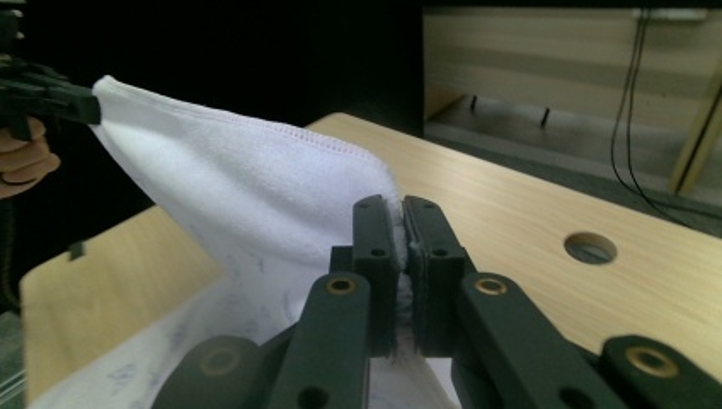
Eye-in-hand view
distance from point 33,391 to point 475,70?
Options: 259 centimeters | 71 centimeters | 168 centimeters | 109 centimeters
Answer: 168 centimeters
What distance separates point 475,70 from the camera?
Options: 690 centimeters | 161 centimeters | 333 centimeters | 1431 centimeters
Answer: 161 centimeters
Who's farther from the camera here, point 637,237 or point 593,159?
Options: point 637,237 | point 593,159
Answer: point 593,159
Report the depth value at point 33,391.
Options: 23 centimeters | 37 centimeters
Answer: 37 centimeters
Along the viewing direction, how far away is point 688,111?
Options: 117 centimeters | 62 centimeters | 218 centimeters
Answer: 117 centimeters
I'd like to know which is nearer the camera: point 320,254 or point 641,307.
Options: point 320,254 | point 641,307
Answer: point 320,254
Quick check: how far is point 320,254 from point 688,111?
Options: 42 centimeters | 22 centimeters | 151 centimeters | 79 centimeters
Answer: 151 centimeters
